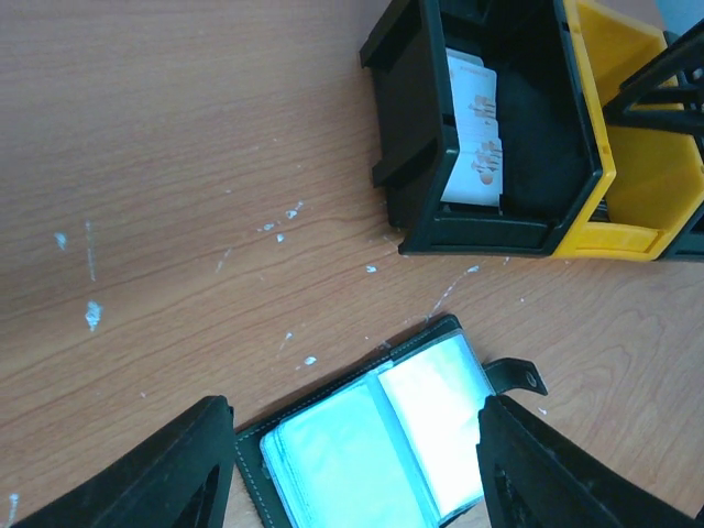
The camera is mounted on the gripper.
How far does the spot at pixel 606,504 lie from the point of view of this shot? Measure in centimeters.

about 5.3 cm

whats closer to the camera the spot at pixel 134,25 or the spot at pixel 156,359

the spot at pixel 156,359

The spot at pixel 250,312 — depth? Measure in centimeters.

about 23.0 cm

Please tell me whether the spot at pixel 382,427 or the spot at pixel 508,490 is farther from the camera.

the spot at pixel 382,427

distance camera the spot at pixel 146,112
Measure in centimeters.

about 23.1 cm

